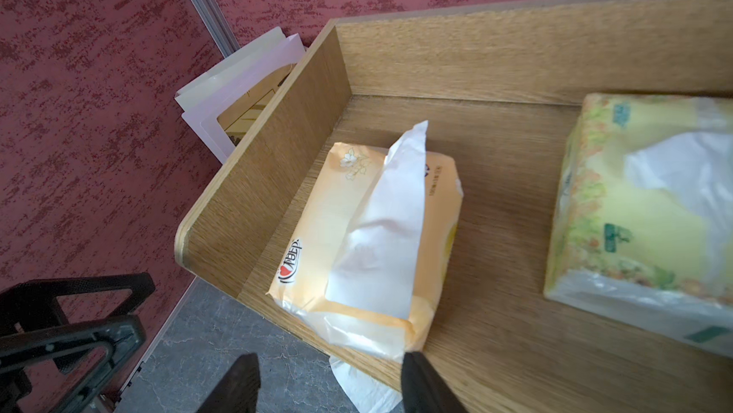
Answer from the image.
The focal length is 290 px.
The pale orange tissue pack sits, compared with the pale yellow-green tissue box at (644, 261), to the left in the photo.
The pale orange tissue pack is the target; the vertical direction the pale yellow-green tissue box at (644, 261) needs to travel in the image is down.
